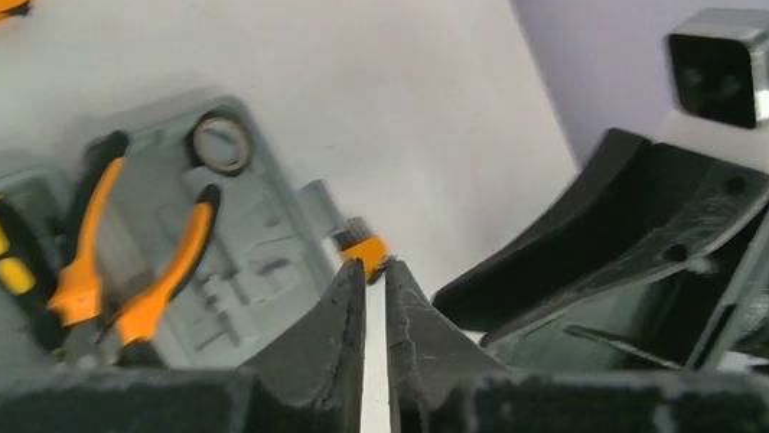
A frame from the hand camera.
[request] Which side edge, left or right, could the pliers at (75,300) reach with the shorter sideways trip?
[reply] left
[request] To slide the screwdriver at (5,243) toward the centre of the photo, which side of it should I push, right or left?
[reply] left
[request] If the pliers at (75,300) were pushed a little toward the right edge of the frame, would it get farther from the centre?
[reply] no
[request] Would the screwdriver at (5,243) be right of centre in a horizontally flipped copy of this image?
[reply] yes
